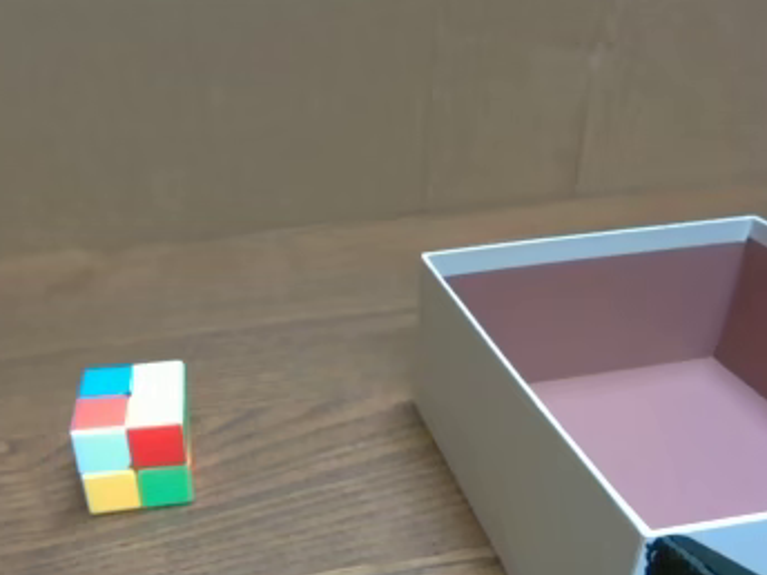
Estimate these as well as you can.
[INFO] nearest pick (the cube @ (128, 413), the box @ (683, 382)): the cube
[INFO] the cube @ (128, 413) grasp width: 5.0 centimeters
